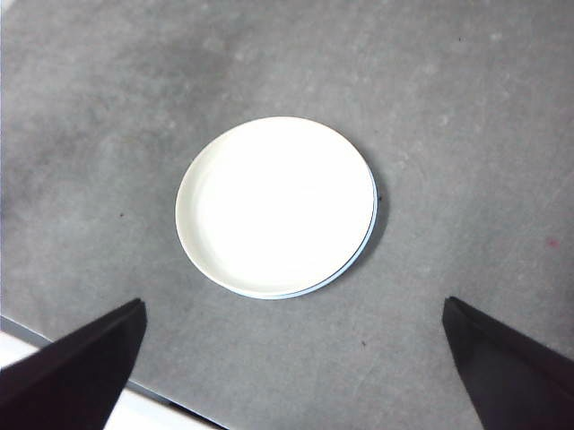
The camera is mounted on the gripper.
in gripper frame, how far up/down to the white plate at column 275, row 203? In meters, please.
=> 0.08 down
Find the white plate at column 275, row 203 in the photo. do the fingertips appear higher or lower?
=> lower
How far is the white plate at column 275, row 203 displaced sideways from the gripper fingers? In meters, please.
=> 0.02 to the left
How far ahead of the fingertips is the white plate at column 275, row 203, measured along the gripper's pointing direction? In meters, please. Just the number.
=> 0.31
